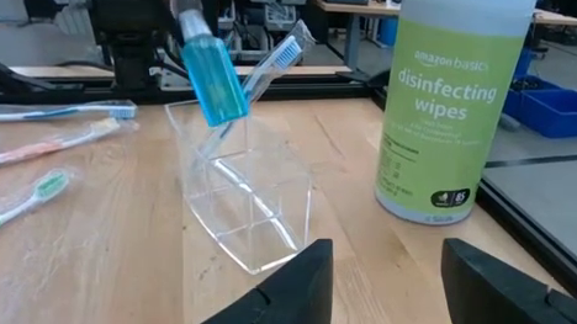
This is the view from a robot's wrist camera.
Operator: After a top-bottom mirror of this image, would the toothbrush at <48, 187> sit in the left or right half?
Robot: left
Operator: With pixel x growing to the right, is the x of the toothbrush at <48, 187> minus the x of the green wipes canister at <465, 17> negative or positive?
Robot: negative
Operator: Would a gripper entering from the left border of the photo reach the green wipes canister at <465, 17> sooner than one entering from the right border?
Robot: no
